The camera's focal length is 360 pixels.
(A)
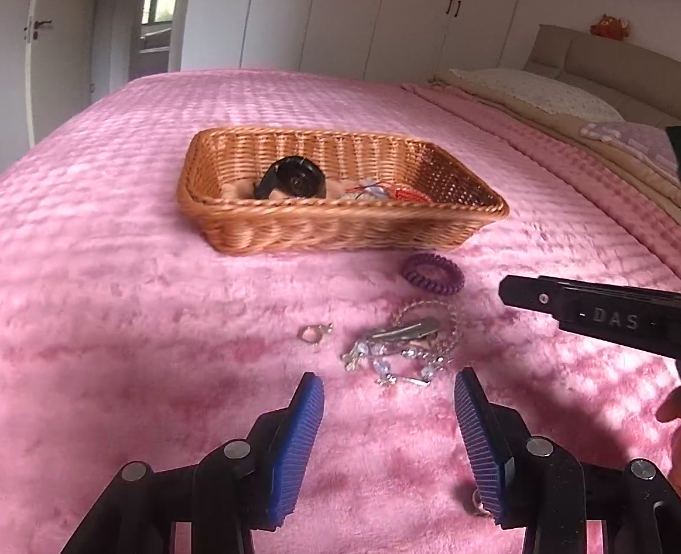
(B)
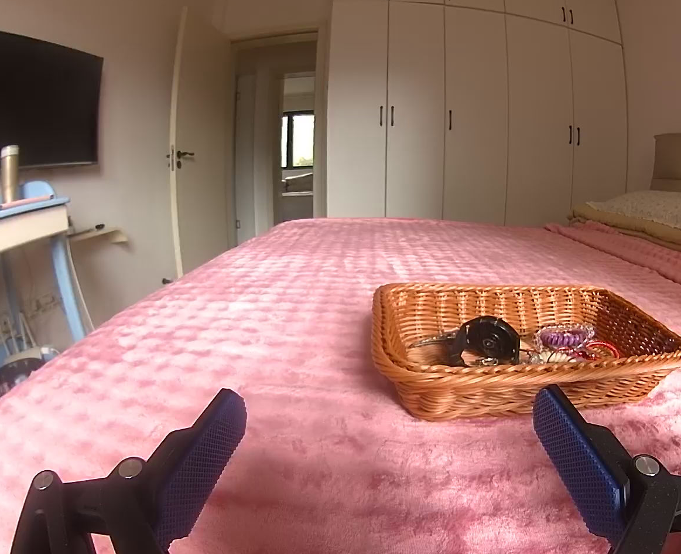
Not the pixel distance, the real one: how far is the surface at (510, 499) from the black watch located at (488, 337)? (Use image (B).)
6.1 in
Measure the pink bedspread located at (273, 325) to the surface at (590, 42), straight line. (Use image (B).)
Around 108.9 in, point to point.
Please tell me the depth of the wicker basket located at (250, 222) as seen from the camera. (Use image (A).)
9.6 in from the camera.
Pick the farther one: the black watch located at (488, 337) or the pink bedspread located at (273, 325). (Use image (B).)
The pink bedspread, I'd say.
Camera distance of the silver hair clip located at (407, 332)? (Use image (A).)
Around 9.3 in.
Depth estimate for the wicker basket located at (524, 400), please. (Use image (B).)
Approximately 9.2 in.
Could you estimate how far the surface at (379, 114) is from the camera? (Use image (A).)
The depth is 31.7 in.
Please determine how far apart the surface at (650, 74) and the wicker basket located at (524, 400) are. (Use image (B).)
Around 102.4 in, point to point.
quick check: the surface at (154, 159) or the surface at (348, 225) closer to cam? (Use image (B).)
The surface at (348, 225) is closest.
